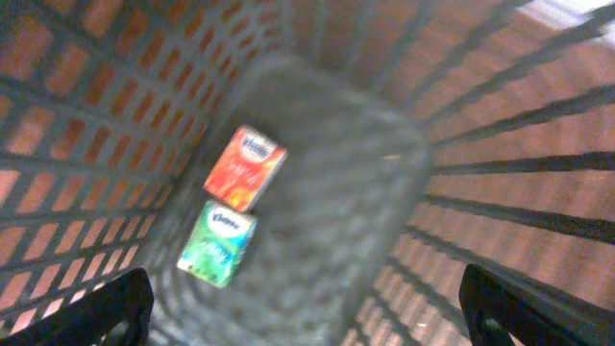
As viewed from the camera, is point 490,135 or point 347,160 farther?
point 347,160

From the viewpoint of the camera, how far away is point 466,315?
9.1 centimetres

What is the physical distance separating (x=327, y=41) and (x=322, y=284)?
241 mm

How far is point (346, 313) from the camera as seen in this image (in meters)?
0.324

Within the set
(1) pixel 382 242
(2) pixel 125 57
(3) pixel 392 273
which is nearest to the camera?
(2) pixel 125 57

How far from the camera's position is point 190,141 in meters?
0.307

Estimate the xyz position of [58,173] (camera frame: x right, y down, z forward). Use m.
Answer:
(-0.150, 0.000, 0.185)

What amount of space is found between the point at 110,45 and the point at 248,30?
0.439 ft

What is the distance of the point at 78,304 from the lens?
7.0 centimetres

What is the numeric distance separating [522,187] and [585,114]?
52 millimetres

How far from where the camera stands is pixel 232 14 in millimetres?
253

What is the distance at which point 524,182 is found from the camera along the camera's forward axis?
0.195m

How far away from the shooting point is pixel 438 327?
202 mm

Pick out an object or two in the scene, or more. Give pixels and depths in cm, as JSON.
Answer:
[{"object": "green pack", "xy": [218, 243], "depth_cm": 30.6}, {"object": "orange pack", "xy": [246, 167], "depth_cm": 31.2}]

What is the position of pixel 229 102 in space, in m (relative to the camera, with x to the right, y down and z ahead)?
(-0.085, -0.076, 0.330)

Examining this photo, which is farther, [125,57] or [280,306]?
[280,306]

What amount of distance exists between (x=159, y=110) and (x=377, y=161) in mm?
213

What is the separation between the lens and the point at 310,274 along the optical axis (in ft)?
1.087
